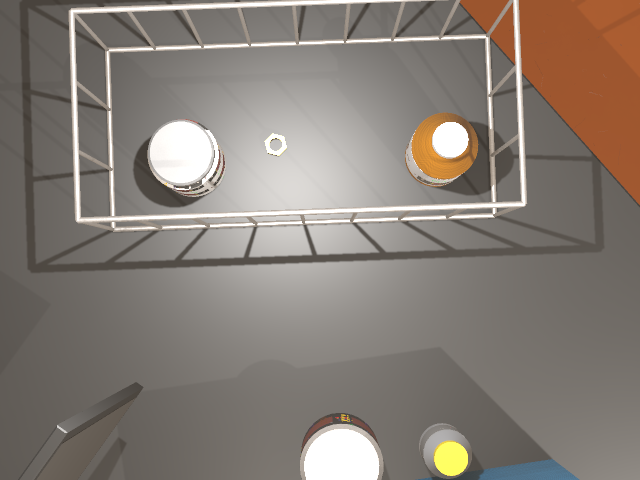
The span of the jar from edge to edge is 0.06m.
